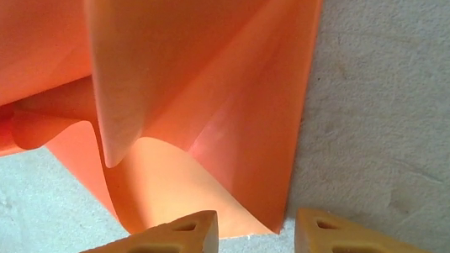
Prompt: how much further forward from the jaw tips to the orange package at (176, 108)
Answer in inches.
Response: 0.4

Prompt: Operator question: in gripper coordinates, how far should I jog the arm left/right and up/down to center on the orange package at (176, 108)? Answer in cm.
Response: left 2.2, up 3.2

